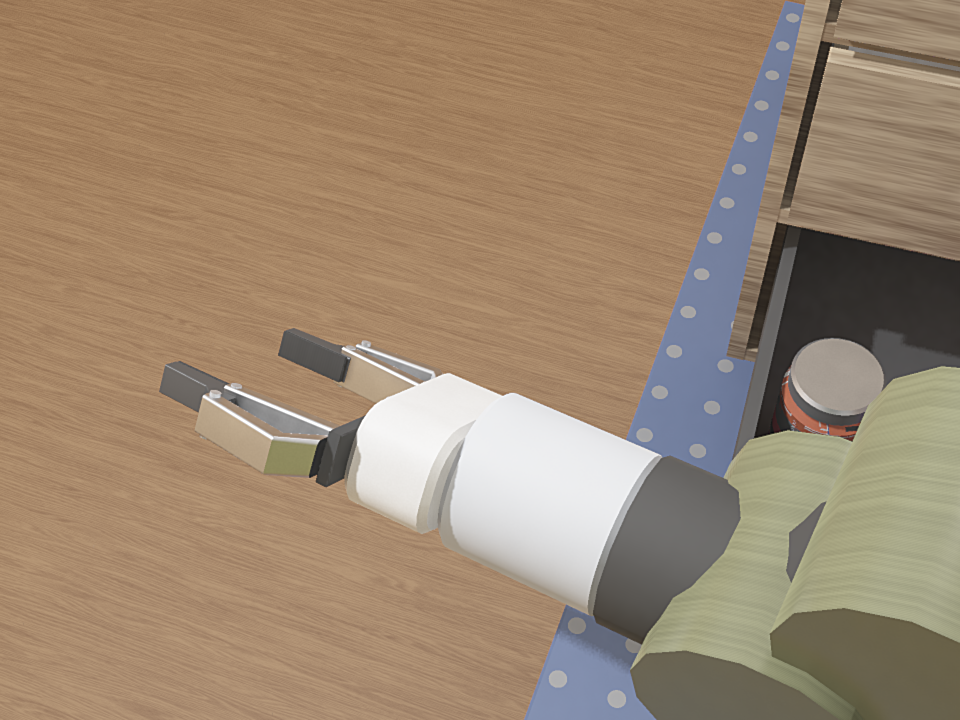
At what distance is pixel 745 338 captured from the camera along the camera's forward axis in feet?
3.14

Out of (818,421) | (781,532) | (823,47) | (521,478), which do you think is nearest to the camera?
(781,532)

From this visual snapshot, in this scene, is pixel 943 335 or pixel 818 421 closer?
pixel 818 421

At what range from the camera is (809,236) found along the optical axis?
1.02m

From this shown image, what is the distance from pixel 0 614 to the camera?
5.980 ft

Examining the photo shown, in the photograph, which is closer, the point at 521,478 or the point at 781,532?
the point at 781,532

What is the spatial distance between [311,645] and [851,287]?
1.02 metres

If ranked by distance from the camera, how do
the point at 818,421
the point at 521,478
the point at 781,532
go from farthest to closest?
the point at 818,421 > the point at 521,478 > the point at 781,532

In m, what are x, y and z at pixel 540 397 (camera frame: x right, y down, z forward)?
(0.087, 0.054, 2.010)

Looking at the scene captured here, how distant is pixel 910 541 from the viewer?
0.44 meters

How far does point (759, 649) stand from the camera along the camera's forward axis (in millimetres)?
485

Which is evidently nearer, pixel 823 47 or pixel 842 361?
pixel 842 361

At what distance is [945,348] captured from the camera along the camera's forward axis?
0.96m

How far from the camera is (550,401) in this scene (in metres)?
2.01

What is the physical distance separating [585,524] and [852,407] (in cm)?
32.9

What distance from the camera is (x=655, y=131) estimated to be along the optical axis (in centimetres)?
231.6

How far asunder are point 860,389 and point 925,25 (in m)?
0.22

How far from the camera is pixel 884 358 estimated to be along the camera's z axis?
37.76 inches

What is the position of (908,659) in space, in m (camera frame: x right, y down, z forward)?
(0.135, 0.094, 0.441)

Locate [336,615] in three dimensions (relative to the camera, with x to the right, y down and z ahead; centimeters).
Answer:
(-18.6, 33.1, 181.6)

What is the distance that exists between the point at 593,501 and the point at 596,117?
1861 mm

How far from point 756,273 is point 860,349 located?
0.10 meters

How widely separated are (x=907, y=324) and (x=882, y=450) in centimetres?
52.3
